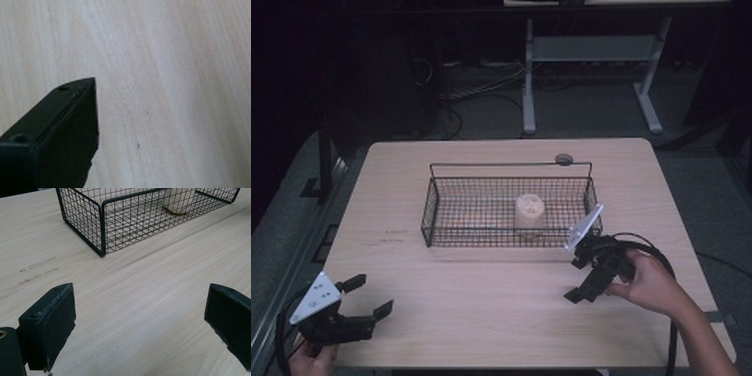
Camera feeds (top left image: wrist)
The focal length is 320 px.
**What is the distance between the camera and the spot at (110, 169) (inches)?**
6.8

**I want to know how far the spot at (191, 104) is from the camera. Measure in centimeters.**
16.0

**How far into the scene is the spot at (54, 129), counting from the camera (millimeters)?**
75

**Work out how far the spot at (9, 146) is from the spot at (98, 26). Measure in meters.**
0.122

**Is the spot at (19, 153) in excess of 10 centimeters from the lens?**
no

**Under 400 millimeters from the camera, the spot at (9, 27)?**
yes

